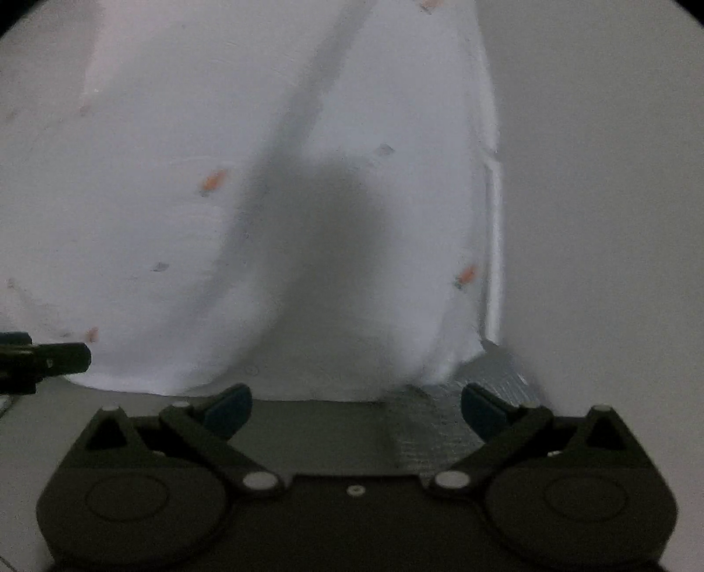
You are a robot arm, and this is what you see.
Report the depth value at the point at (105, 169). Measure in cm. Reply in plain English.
The z-distance from the camera to the point at (105, 169) is 48.7 cm.
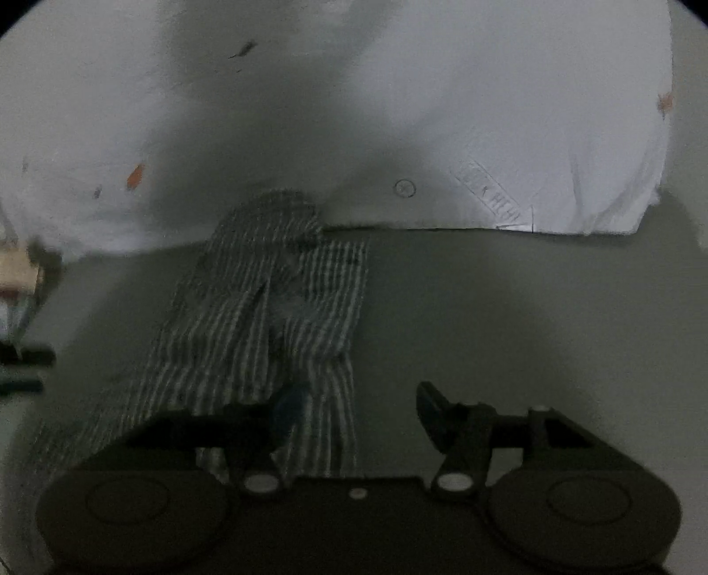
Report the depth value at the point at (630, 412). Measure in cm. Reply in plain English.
The z-distance from the camera to the point at (630, 412) is 18.9 cm.
